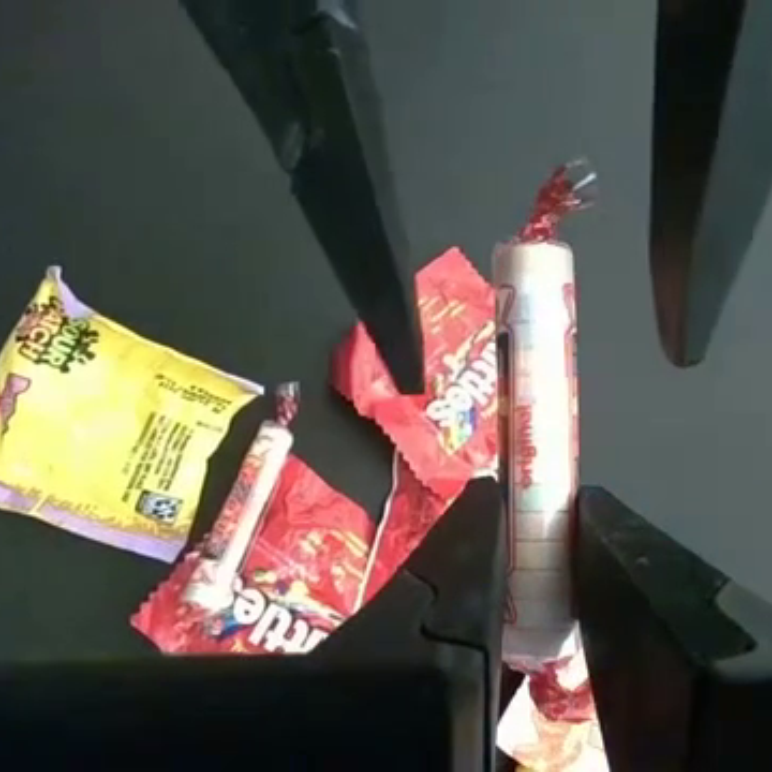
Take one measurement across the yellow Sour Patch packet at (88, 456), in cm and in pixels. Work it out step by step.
Real size ~ 6.1 cm
Endpoints: (54, 524), (146, 342)
Apparent size = sqrt((146 - 54)**2 + (524 - 342)**2) = 204 px
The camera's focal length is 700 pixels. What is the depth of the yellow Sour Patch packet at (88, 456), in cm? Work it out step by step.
Depth = focal length * real size / apparent size = 700 * 6.1 / 204 = 20.9 cm
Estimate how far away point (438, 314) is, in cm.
27.1
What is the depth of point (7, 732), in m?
0.036
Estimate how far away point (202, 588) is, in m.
0.210
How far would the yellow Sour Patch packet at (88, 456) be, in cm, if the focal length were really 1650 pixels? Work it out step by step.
Depth = focal length * real size / apparent size = 1650 * 6.1 / 204 = 49.3 cm
